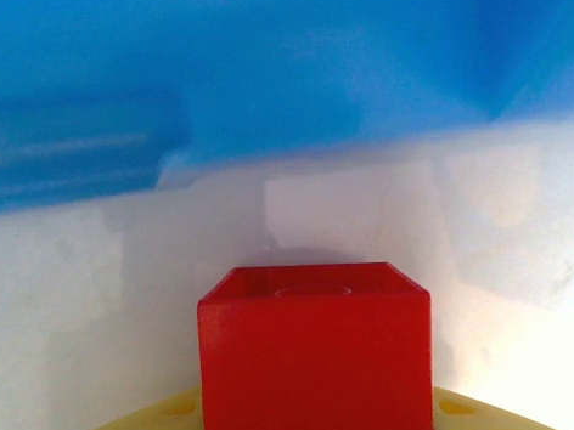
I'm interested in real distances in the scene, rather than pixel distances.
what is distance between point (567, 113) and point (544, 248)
3.2 cm or so.
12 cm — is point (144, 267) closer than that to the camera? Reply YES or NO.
YES
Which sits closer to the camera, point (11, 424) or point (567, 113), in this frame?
Point (11, 424), I think.
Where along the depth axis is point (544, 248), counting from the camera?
I'd estimate 10.7 cm.
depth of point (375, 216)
I'd estimate 9.9 cm.
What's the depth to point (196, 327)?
Maybe 9.3 cm.
